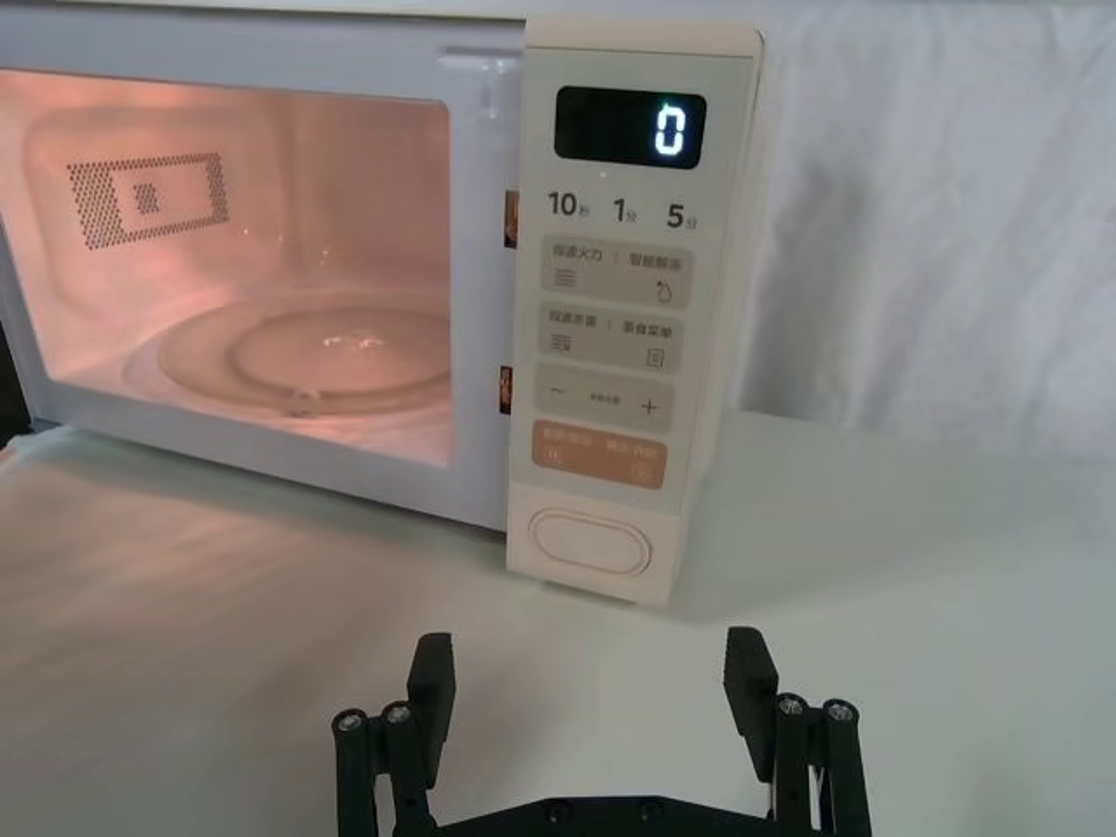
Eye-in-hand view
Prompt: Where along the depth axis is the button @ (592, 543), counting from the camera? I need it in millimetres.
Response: 314 millimetres, roughly.

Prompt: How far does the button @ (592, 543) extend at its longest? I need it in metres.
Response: I'd guess 0.057 metres.

